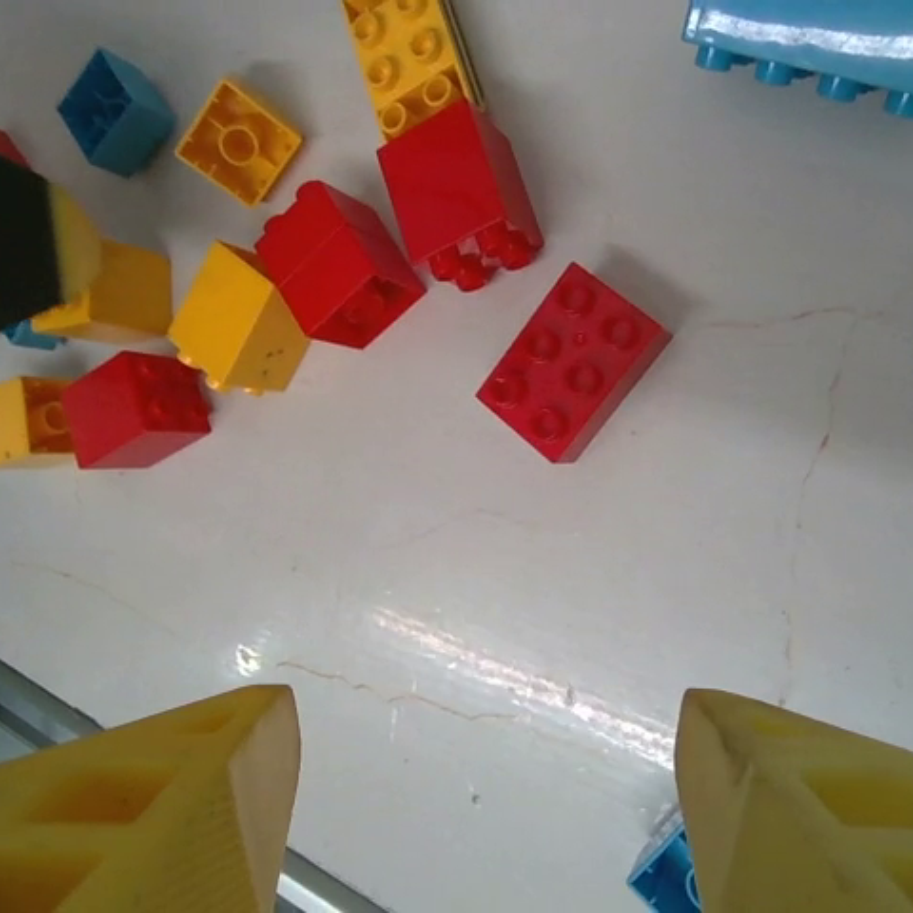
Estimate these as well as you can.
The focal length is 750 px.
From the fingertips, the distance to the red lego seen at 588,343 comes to 133 mm.
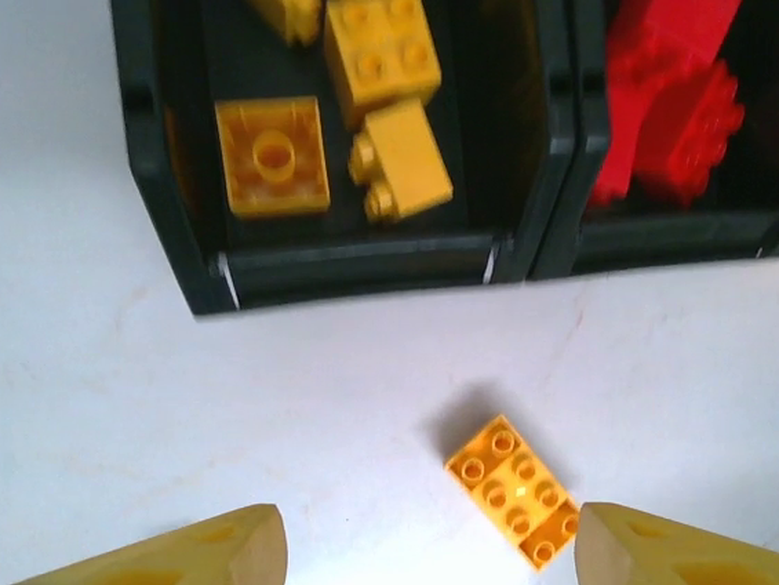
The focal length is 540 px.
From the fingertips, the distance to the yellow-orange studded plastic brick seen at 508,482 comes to 135 mm.
